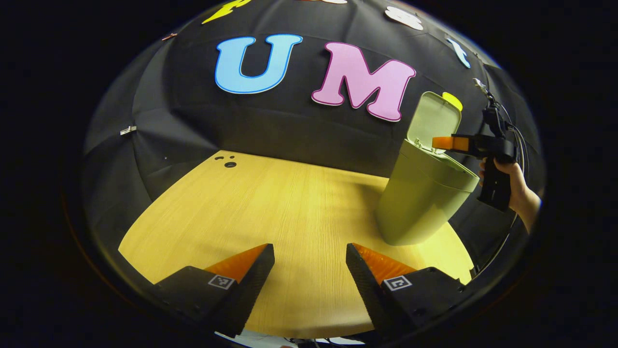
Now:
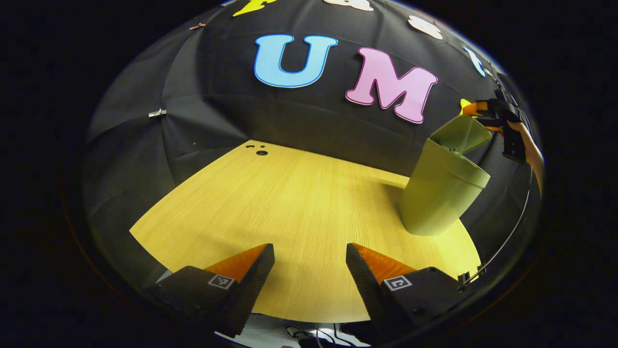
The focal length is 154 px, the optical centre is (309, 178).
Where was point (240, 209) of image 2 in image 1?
[207, 229]
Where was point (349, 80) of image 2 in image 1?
[315, 79]
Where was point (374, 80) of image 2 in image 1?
[343, 77]
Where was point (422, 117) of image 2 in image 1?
[399, 114]
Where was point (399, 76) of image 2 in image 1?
[371, 71]
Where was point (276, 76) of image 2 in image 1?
[237, 82]
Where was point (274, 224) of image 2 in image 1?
[239, 244]
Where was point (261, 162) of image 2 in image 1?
[230, 173]
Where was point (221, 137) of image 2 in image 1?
[191, 150]
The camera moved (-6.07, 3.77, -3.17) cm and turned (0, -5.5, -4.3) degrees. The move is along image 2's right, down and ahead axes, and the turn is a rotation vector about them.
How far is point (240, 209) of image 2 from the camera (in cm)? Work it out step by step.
In image 1: (207, 229)
Lens distortion: too large to triangulate
Depth by eye: about 36.7 cm
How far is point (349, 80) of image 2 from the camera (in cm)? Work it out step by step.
In image 1: (315, 79)
Lens distortion: too large to triangulate
Depth by eye: about 46.4 cm
